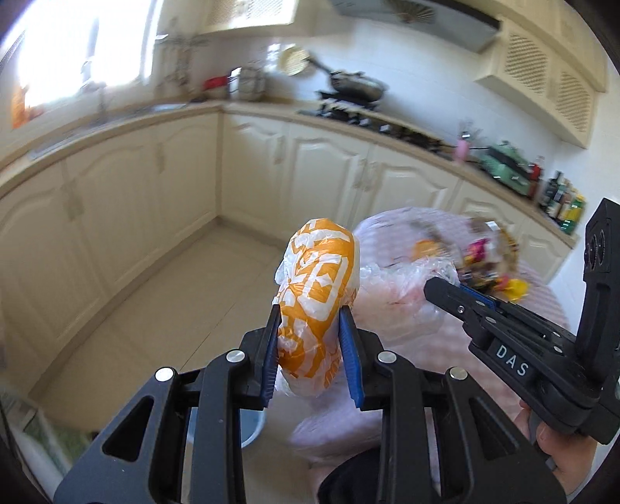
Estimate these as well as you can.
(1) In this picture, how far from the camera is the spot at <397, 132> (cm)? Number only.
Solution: 107.1
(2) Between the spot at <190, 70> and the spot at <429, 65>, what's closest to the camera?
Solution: spot at <429, 65>
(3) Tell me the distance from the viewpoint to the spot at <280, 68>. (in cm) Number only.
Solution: 129.4
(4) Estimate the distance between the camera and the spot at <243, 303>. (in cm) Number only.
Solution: 108.9
